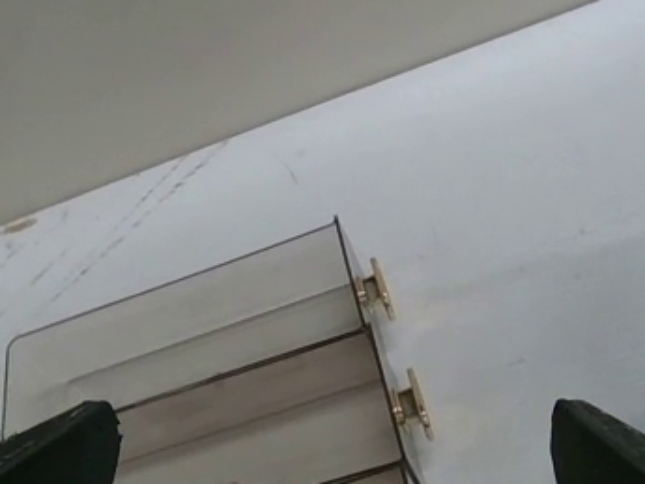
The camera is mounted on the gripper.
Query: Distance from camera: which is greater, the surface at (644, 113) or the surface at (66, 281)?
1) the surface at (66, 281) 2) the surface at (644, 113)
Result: 1
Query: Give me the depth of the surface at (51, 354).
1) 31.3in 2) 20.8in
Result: 2
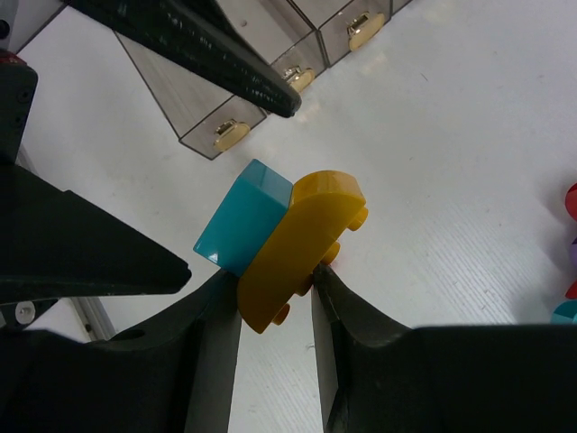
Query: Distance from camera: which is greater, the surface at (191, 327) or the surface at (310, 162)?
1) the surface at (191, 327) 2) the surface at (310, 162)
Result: 2
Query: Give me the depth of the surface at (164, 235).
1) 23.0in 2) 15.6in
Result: 2
